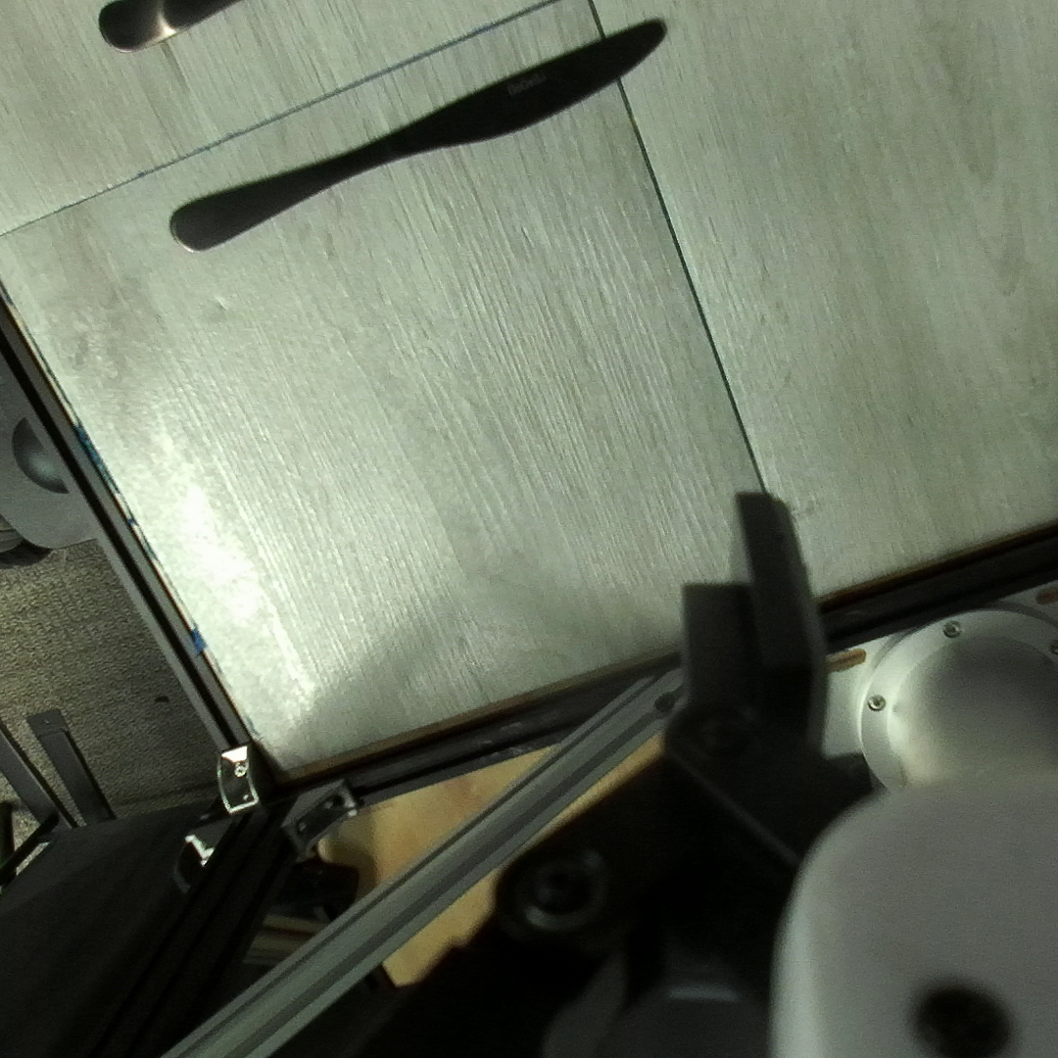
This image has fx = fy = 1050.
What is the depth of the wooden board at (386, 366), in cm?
51.1
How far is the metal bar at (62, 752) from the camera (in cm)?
168.2
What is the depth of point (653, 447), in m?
0.52
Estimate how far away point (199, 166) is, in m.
0.48
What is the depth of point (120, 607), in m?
1.58
